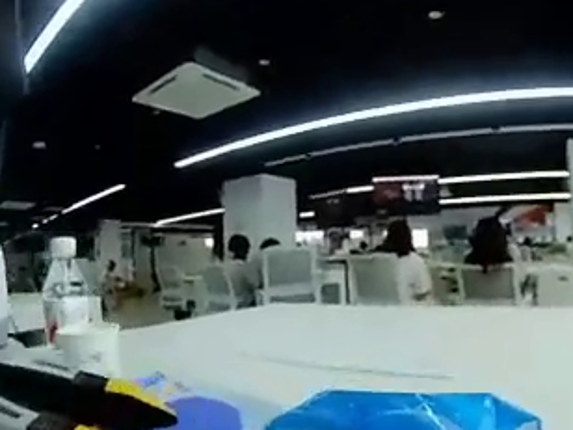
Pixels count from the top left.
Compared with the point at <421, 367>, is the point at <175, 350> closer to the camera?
No.

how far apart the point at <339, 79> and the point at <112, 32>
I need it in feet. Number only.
7.3

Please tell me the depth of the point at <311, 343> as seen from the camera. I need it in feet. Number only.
2.1

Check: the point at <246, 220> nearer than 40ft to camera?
Yes.

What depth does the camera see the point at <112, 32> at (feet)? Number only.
9.3

